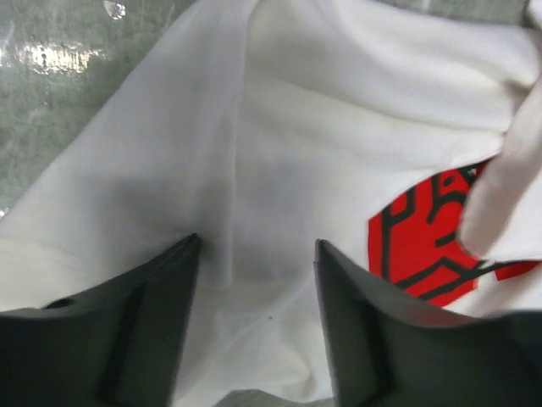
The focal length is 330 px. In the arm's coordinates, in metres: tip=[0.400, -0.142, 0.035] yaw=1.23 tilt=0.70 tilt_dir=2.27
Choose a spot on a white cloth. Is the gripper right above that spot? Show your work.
White cloth: pixel (275, 120)
Spot straight below the gripper: (243, 230)
Gap right in the image ≈ 0.016 m
Gap up in the image ≈ 0.053 m
Image right, in the arm's axes = (cos(yaw), sin(yaw)) = (cos(1.23), sin(1.23)) = (0.334, 0.942)
Image up, in the arm's axes = (-sin(yaw), cos(yaw)) = (-0.942, 0.334)
Move = gap right × image right + gap up × image up = 0.016 × (0.334, 0.942) + 0.053 × (-0.942, 0.334) = (-0.045, 0.033) m
Target = tip + move = (0.400, -0.142) + (-0.045, 0.033) = (0.355, -0.109) m
Length of the move = √((-0.045)² + 0.033²) = 0.056 m
Lined up (within 0.02 m)? 0.056 ≥ 0.02, so no
